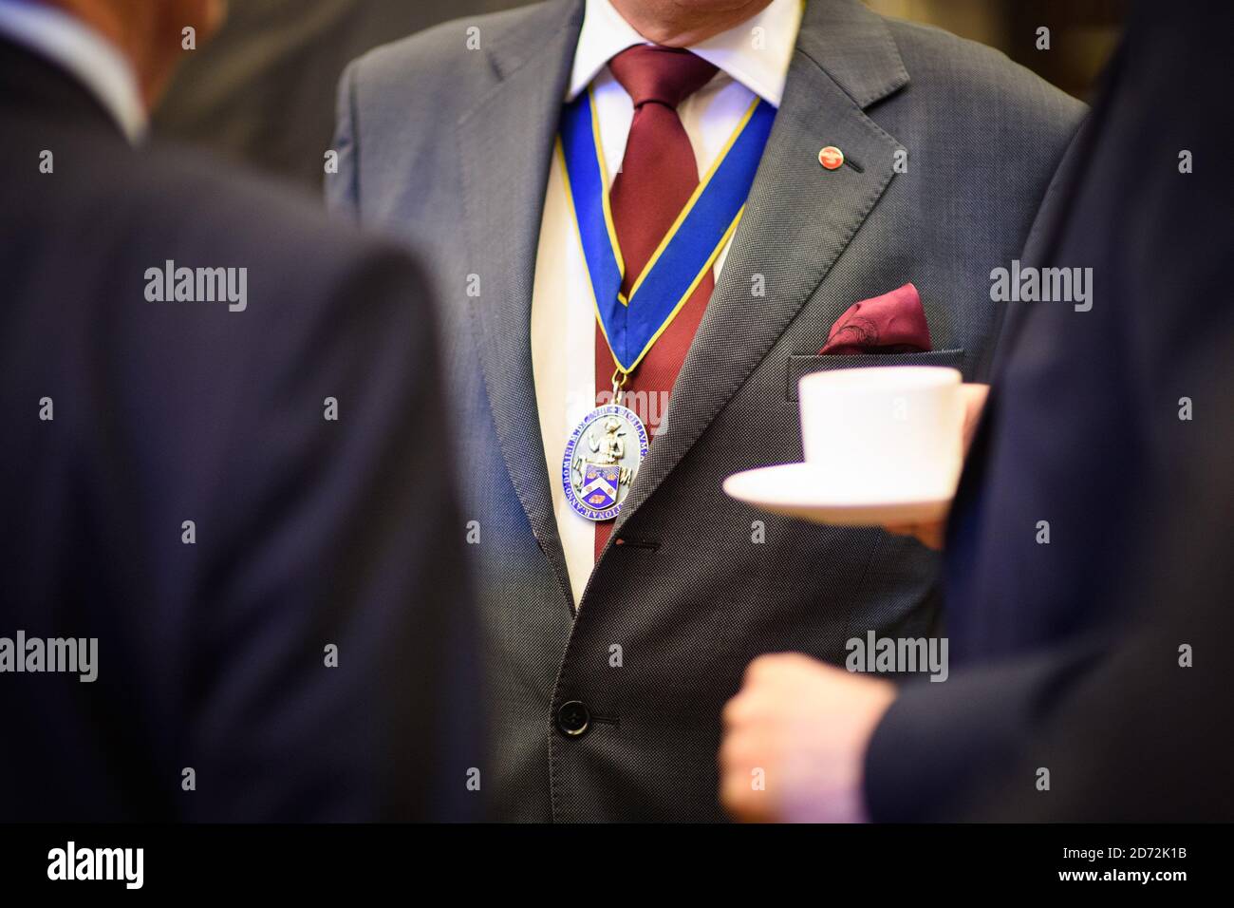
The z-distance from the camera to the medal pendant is 98.4 cm.
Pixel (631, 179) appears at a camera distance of 102.6 cm.
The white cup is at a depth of 90.1 cm.
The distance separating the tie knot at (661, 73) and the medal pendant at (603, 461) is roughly 25.4 cm.
